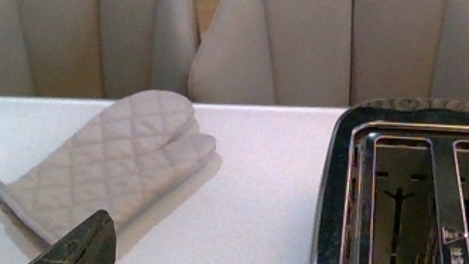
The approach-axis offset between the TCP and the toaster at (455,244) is 15.2 centimeters.
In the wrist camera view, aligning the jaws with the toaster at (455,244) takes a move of 7.7 centimeters to the right and 14.8 centimeters down.
